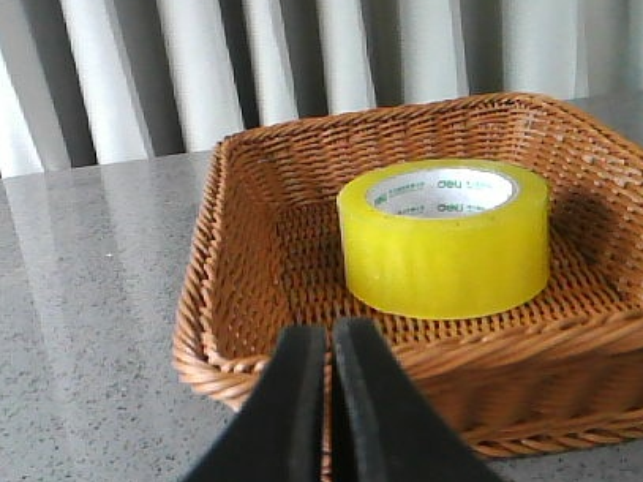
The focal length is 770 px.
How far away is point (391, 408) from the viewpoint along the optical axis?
86 millimetres

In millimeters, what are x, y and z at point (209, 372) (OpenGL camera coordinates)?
(-39, -45, -276)

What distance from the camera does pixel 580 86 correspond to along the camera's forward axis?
769 mm

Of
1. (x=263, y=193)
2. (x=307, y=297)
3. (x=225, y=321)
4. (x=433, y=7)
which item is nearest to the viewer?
(x=225, y=321)

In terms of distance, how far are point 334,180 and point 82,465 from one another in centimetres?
28.0

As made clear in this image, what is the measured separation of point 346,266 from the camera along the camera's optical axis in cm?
42.9

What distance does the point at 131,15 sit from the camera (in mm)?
739

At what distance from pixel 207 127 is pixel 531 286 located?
0.461m

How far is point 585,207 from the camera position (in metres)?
0.447

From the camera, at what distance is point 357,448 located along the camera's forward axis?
0.082 m

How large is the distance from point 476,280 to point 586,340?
0.112 meters

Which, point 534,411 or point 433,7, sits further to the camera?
point 433,7

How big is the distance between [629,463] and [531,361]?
2.77 inches

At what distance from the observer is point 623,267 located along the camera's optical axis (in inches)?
15.74

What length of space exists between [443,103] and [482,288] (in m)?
0.217

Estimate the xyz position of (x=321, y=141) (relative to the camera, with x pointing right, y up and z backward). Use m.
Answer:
(0.000, 0.072, -0.555)

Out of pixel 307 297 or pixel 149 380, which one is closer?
pixel 149 380

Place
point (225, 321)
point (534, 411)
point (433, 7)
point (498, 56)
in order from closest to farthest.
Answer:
point (534, 411) → point (225, 321) → point (433, 7) → point (498, 56)

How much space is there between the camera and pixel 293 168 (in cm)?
55.8

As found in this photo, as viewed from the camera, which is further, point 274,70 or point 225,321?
point 274,70

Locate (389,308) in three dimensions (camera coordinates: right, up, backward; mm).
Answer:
(35, -35, -400)

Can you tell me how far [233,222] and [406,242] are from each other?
0.116 m

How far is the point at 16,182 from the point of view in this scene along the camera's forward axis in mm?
740
